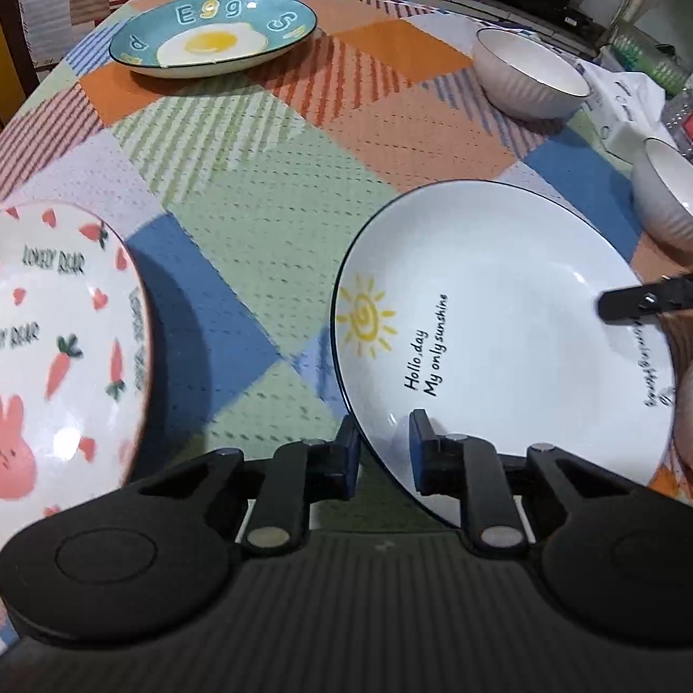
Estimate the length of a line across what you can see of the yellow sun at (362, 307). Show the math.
Physical span ≈ 3.4 cm
Opposite edges: (355, 280), (376, 354)
Span in the image = √((376 − 355)² + (354 − 280)²) = 77 px
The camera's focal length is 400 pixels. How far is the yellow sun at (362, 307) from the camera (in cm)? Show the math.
Depth = focal length × physical span / span in the image = 400 × 3.4 / 77 = 17.7 cm
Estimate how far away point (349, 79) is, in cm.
29.6
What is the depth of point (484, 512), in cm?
6.9
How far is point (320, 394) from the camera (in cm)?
18.3
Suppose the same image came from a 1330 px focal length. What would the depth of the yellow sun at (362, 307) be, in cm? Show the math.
Depth = focal length × physical span / span in the image = 1330 × 3.4 / 77 = 58.7 cm
